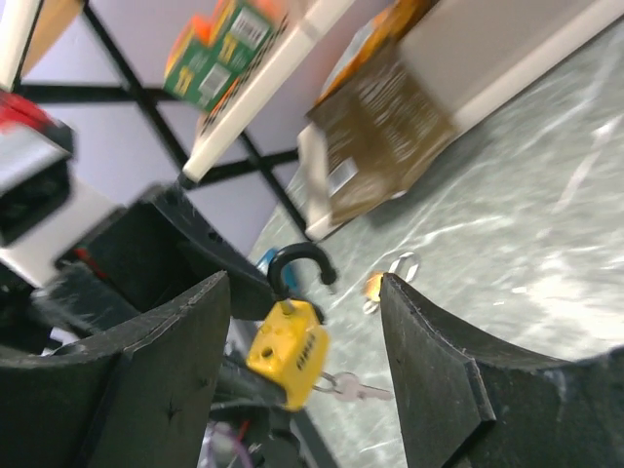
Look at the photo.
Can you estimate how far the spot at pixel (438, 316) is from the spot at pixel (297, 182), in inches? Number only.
26.0

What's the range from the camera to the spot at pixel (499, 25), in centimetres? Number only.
45.3

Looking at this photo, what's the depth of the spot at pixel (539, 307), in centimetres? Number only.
32.0

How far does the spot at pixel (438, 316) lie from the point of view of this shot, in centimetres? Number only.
9.7

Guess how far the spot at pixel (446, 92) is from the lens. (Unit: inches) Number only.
18.7

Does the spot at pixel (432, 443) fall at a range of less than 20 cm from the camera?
yes

